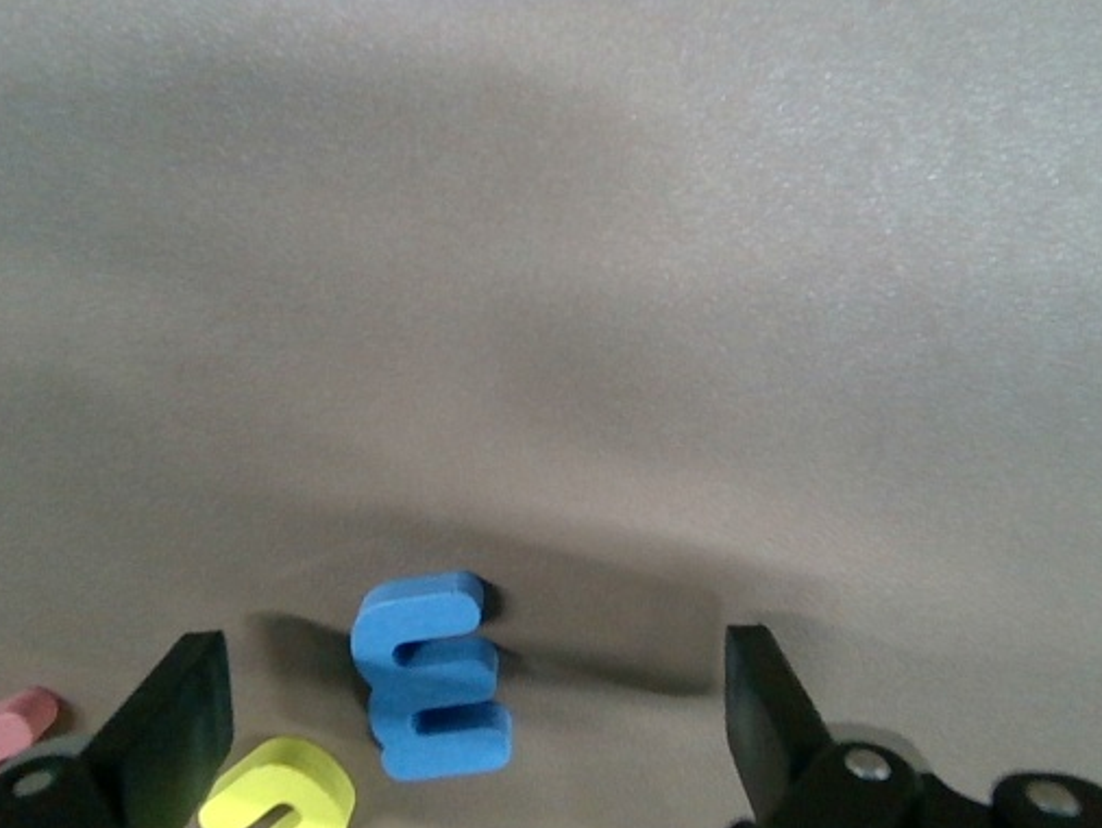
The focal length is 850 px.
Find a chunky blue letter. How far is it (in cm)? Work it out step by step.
Location: (427, 676)
Opposite edges: (411, 577), (446, 777)
Size in pixels = √((446 - 411)² + (777 - 577)²) = 203 px
Physical size ≈ 3.7 cm
Distance from the camera = focal length · physical size / size in pixels = 850 · 3.7 / 203 = 15.5 cm
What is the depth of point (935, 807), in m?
0.101
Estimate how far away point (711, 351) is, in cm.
14.1
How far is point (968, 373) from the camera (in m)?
0.140
